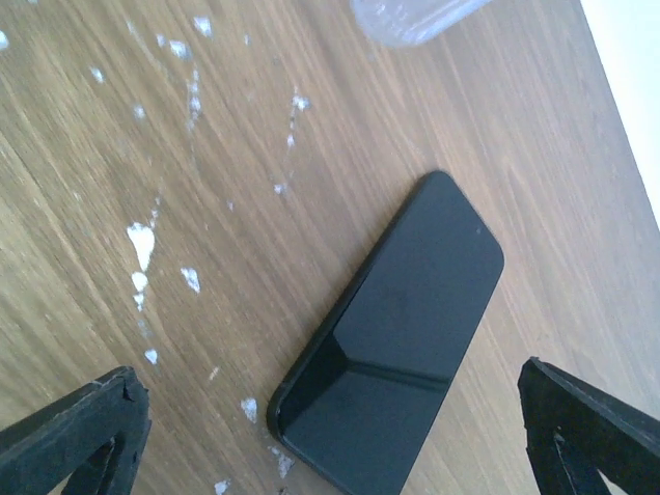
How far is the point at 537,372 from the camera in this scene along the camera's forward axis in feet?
0.281

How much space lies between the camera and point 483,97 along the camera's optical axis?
252mm

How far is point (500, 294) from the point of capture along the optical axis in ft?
0.774

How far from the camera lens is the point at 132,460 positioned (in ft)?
0.291

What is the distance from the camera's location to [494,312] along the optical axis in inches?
9.06

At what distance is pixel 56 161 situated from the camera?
0.116 metres

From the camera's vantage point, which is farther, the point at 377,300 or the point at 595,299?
the point at 595,299

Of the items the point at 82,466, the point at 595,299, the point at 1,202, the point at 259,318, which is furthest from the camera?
the point at 595,299

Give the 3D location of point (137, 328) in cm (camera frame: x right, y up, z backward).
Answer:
(-5.8, -2.5, -12.3)

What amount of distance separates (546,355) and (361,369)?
0.160 m

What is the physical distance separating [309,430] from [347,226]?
8.2 cm

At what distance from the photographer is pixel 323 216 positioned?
16.9 centimetres

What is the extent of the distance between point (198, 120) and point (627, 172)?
413mm

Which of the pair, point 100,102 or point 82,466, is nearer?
point 82,466

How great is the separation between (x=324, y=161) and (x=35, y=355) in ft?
0.392

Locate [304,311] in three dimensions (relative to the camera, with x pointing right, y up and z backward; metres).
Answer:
(-0.010, -0.025, -0.158)

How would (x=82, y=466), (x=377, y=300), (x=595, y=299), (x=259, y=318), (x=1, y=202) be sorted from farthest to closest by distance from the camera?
1. (x=595, y=299)
2. (x=377, y=300)
3. (x=259, y=318)
4. (x=1, y=202)
5. (x=82, y=466)

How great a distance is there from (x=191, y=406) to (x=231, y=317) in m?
0.031

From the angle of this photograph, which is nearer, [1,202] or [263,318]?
[1,202]

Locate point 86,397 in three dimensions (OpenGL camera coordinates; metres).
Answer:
(-0.045, -0.028, -0.075)

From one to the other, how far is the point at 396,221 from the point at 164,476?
0.130 meters

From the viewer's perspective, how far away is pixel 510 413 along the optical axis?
0.227 m

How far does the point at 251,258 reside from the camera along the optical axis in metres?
0.148
